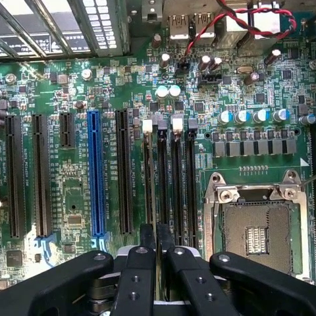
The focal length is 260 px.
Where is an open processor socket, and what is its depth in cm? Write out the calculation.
Location: (259, 230)
Opposite edges: (204, 228), (307, 224)
Size in the image = √((307 − 204)² + (228 − 224)²) = 103 px
Real size ≈ 7.7 cm
Distance from the camera = focal length × real size / size in the image = 260 × 7.7 / 103 = 19.4 cm
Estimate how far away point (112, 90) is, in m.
0.196
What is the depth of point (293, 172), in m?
0.191
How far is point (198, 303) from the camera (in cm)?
7.1
